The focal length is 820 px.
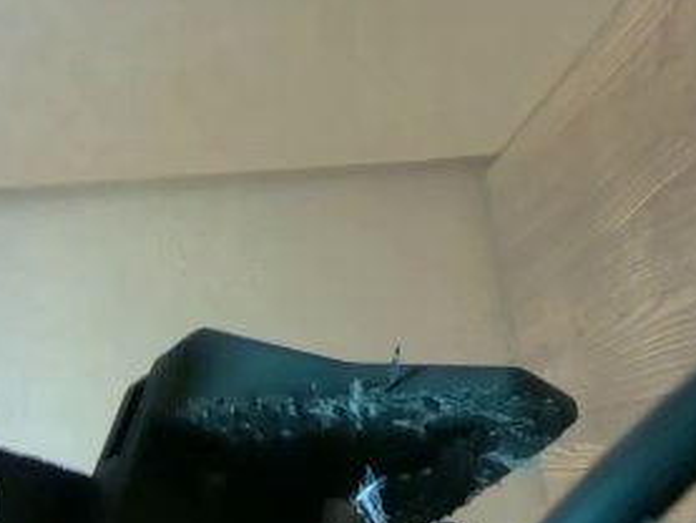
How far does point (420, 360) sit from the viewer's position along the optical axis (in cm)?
106.2

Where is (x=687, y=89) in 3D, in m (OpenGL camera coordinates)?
(0.268, 0.136, -0.620)

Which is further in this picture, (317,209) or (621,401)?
(317,209)

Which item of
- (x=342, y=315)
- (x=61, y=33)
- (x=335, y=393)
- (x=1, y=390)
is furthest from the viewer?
(x=342, y=315)

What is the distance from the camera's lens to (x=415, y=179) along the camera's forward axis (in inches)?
44.50

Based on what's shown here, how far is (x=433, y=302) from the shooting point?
1.088 meters

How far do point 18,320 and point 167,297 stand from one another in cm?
16.8

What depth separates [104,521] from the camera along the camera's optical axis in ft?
0.493

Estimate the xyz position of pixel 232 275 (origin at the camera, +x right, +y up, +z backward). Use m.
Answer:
(-0.142, -0.017, -1.046)

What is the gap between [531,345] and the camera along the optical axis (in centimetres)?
101.2

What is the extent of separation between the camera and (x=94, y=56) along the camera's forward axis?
708 mm

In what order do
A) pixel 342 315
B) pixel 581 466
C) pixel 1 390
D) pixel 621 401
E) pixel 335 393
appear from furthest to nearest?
pixel 342 315, pixel 1 390, pixel 581 466, pixel 621 401, pixel 335 393

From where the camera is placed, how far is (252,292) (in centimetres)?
104.6

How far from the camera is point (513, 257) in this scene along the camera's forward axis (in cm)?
104.4

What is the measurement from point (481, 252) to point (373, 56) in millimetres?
434

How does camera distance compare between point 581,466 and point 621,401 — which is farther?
point 581,466

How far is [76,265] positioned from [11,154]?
0.170 m

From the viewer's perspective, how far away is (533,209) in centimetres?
96.7

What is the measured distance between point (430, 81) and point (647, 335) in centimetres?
33.1

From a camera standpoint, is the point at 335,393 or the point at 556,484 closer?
the point at 335,393

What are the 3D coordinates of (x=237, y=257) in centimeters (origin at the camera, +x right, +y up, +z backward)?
(-13.7, 0.5, -105.3)

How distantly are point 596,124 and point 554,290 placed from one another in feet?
0.738

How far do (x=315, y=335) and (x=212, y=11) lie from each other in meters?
0.494
